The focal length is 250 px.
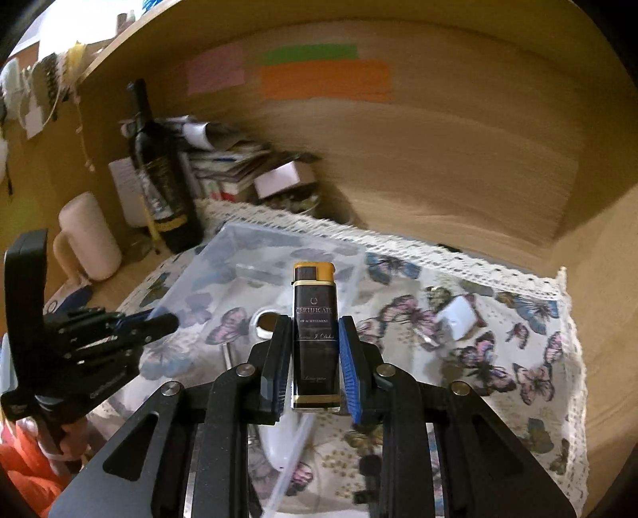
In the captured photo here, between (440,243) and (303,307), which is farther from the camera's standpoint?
(440,243)

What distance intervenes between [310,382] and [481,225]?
1.181 feet

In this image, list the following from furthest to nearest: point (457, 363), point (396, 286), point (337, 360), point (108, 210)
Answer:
point (108, 210), point (396, 286), point (457, 363), point (337, 360)

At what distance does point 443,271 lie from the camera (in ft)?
0.981

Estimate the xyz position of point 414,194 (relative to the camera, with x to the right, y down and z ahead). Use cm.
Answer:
(15.5, -10.7, 34.1)

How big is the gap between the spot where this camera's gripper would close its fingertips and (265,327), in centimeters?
9.3

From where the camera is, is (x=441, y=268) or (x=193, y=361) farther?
(x=441, y=268)

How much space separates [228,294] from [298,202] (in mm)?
165

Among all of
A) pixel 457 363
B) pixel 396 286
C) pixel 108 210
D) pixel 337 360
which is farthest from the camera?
pixel 108 210

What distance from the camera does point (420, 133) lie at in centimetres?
28.0

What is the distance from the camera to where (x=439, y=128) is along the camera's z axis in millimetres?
263

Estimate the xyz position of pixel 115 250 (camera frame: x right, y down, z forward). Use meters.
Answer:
(-0.351, -0.025, 0.337)

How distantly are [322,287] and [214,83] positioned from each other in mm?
438

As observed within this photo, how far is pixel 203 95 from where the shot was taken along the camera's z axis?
0.353m

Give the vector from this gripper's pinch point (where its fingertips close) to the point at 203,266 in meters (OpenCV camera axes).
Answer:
(-0.113, -0.034, 0.108)

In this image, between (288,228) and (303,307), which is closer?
(303,307)

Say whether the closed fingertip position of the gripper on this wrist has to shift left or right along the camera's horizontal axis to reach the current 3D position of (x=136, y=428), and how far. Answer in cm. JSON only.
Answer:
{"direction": "left", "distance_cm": 5.0}

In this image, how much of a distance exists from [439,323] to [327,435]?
169mm

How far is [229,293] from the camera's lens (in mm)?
287

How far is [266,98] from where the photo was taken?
0.328 m

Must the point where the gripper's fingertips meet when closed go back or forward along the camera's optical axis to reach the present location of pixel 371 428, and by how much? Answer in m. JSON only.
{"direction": "forward", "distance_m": 0.042}

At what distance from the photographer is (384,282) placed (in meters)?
0.294

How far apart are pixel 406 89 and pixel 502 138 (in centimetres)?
14.7

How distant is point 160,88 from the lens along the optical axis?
356 mm

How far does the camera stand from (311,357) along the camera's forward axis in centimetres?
10.4

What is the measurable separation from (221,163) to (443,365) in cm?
37.2

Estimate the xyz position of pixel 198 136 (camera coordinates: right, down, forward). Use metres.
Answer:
(-0.159, -0.178, 0.284)
